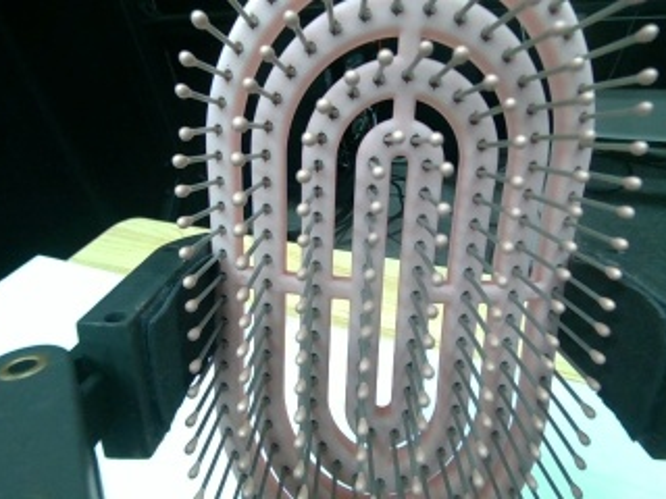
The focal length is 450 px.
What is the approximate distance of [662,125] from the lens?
50.07 inches

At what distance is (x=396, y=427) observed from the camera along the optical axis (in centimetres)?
9.7

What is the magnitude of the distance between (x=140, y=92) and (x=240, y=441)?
1422 millimetres

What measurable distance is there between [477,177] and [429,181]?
1.0 centimetres

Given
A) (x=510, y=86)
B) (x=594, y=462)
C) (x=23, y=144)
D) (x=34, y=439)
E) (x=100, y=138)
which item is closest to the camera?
(x=34, y=439)

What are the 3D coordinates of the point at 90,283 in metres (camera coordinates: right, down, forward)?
(-0.199, 0.028, 0.378)

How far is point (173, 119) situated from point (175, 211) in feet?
0.99

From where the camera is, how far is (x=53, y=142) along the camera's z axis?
114.0 cm

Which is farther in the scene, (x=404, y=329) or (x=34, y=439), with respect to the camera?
(x=404, y=329)

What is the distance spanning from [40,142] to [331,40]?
1270mm

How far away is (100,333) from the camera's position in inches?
2.66

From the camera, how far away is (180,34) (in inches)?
50.54

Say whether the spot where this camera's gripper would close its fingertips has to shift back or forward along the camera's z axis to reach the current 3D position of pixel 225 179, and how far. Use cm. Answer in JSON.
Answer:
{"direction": "back", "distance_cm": 2.3}

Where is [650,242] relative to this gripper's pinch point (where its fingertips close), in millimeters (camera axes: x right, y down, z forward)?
(975, -29, 1254)

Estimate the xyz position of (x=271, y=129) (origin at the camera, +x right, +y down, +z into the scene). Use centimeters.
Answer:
(-1.2, -2.3, 8.9)

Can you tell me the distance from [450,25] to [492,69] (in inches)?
0.44

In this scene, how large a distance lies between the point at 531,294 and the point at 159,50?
1396mm

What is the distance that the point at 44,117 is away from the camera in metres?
1.11

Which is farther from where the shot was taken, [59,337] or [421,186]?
[59,337]

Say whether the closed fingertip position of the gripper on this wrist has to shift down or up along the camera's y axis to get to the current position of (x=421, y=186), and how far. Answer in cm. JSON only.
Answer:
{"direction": "up", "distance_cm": 1.9}

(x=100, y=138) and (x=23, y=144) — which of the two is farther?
(x=100, y=138)

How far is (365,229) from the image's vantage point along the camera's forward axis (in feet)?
0.29

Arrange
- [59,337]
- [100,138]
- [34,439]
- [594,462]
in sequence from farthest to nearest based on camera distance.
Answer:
1. [100,138]
2. [59,337]
3. [594,462]
4. [34,439]

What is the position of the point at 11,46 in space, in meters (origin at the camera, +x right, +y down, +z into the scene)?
(-0.715, -0.453, 1.023)

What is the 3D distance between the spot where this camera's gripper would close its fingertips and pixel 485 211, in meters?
0.03

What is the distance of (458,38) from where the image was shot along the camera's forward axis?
0.263 ft

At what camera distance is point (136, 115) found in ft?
4.34
